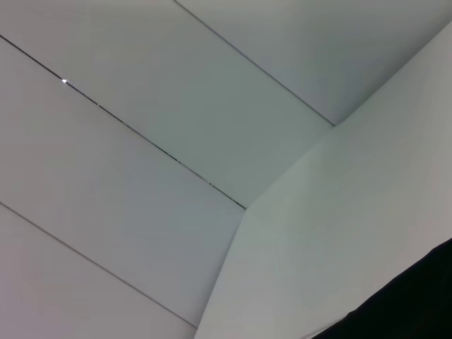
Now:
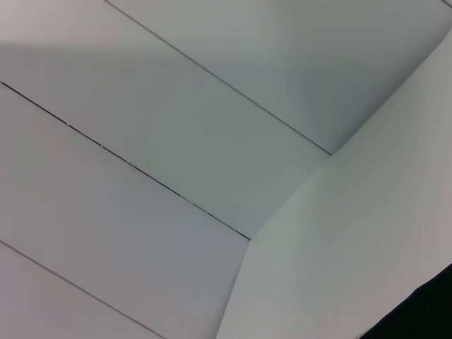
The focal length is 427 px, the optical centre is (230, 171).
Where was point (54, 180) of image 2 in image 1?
[48, 137]
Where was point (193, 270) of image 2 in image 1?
[186, 236]
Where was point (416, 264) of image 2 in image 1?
[422, 241]
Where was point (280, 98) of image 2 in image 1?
[286, 64]
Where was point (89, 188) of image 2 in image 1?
[83, 147]
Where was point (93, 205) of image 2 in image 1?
[87, 165]
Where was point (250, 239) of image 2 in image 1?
[246, 208]
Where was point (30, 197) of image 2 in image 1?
[23, 153]
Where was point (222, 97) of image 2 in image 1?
[226, 59]
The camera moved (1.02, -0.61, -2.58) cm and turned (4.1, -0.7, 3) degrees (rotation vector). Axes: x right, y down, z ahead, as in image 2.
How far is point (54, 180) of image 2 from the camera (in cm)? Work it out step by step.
In image 1: (48, 137)
Lens distortion: small
With the camera's turn undone = (48, 137) rotated by (-4.1, 0.7, -3) degrees = (54, 177)
Parallax in y = 177 - 180 = -3 px, too small to triangulate
Depth ≈ 107.9 cm
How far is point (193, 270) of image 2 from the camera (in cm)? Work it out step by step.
In image 1: (186, 236)
Lens distortion: small
With the camera's turn undone = (186, 236) rotated by (-4.1, 0.7, -3) degrees = (195, 270)
Parallax in x = 195 - 193 = 2 px, too small to triangulate
Depth ≈ 111.9 cm
